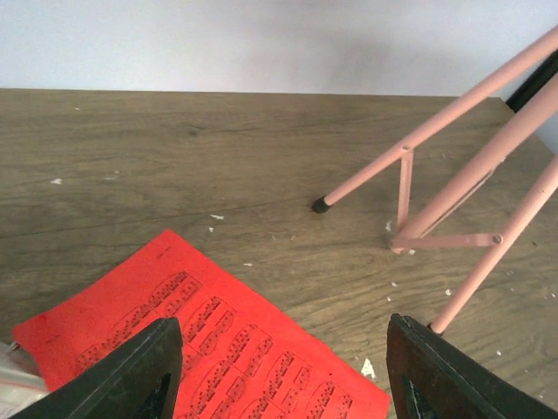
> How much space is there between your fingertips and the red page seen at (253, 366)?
About 25.7 cm.
